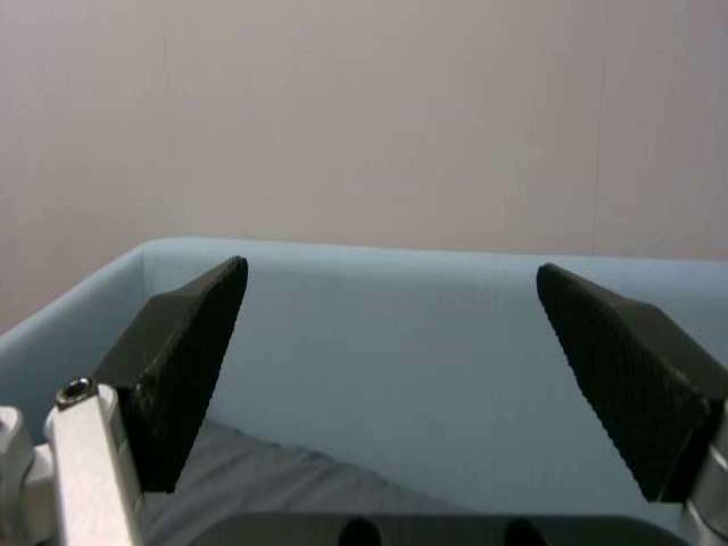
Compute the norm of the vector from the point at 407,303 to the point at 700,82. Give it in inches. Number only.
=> 23.0
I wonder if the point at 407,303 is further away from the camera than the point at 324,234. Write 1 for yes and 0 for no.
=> 0
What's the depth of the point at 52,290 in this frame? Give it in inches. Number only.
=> 55.0
